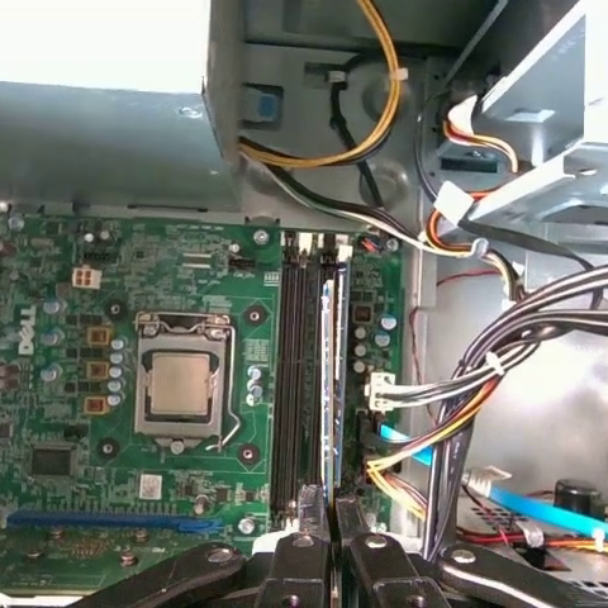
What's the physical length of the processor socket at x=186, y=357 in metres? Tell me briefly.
0.068 m.

